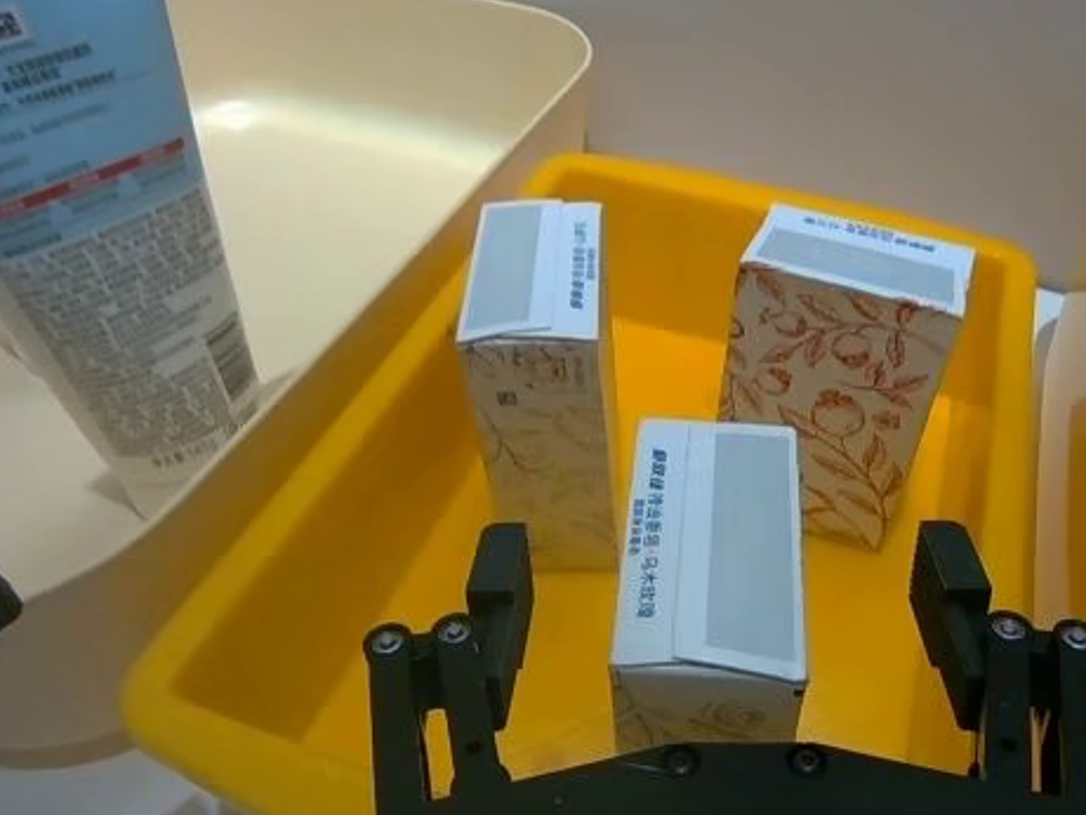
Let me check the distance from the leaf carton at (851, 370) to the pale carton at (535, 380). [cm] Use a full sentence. In the real scene, the leaf carton at (851, 370) and the pale carton at (535, 380) are separated by 8.9cm, point to point.
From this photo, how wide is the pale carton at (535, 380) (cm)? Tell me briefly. The estimated width of the pale carton at (535, 380) is 3.5cm.
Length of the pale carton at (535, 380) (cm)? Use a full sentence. From one end to the other, the pale carton at (535, 380) is roughly 10.0cm.
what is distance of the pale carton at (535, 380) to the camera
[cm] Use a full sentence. The pale carton at (535, 380) has a depth from the camera of 22.9cm.
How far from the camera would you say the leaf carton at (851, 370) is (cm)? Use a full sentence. In camera coordinates, the leaf carton at (851, 370) has a depth of 26.0cm.
